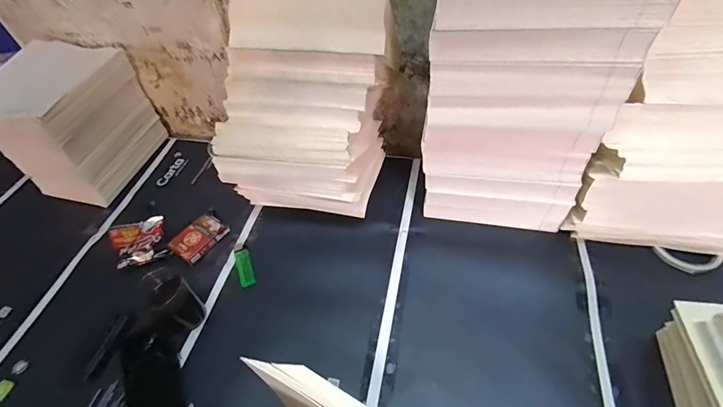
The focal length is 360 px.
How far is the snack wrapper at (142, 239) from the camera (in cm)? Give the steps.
Edge pixels: (108, 235), (165, 222)
Physical size ≈ 10.4 cm
Apparent size = √((165 - 108)² + (235 - 222)²) = 58 px
Distance = focal length × physical size / apparent size = 360 × 10.4 / 58 = 64.6 cm
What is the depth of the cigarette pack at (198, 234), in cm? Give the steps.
Edge pixels: (177, 255), (220, 219)
Physical size ≈ 9.9 cm
Apparent size = √((220 - 177)² + (255 - 219)²) = 56 px
Distance = focal length × physical size / apparent size = 360 × 9.9 / 56 = 63.6 cm
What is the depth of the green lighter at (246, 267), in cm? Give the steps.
Edge pixels: (239, 247), (250, 286)
Physical size ≈ 6.8 cm
Apparent size = √((250 - 239)² + (286 - 247)²) = 41 px
Distance = focal length × physical size / apparent size = 360 × 6.8 / 41 = 59.7 cm
